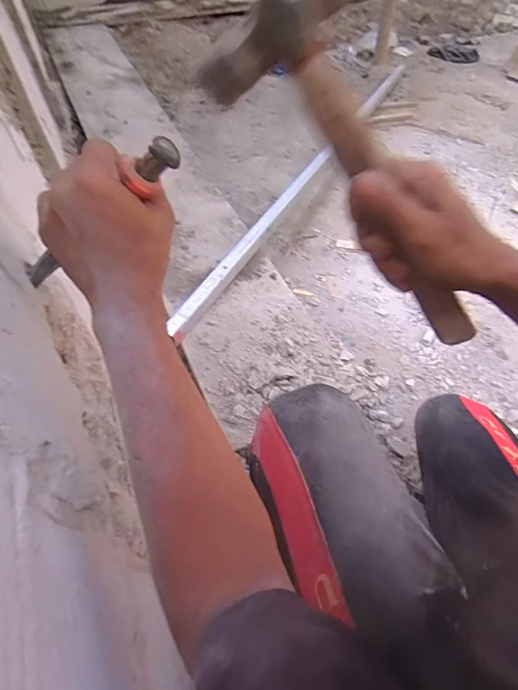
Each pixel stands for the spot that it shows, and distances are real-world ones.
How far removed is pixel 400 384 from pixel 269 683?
2.604 ft

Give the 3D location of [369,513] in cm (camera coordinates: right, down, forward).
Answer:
(10.3, 15.2, 39.6)

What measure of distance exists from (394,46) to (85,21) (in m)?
1.544

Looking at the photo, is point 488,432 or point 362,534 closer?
point 362,534

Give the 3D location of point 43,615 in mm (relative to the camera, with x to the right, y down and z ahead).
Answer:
(-113, 143, 252)

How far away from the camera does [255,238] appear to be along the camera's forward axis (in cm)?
103.9

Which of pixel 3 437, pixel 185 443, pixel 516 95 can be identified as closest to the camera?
pixel 3 437

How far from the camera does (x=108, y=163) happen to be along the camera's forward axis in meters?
0.307

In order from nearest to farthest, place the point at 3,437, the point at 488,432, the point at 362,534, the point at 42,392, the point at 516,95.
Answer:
1. the point at 3,437
2. the point at 42,392
3. the point at 362,534
4. the point at 488,432
5. the point at 516,95

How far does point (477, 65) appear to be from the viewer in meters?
1.867

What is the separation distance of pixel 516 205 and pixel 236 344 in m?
1.033

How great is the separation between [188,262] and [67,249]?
2.397ft

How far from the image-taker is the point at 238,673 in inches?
9.17

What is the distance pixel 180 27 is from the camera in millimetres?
2076

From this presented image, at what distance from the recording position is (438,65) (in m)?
1.902

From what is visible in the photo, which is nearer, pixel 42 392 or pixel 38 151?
pixel 42 392

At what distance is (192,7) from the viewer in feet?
7.079

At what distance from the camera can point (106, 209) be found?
29.8 cm

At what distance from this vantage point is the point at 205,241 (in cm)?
110.0

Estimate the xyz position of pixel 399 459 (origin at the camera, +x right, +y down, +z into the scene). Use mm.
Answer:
(278, 221, 829)

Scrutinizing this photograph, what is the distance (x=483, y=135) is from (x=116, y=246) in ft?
5.439

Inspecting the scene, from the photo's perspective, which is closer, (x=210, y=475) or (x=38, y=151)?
(x=210, y=475)

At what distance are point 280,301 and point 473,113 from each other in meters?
1.267
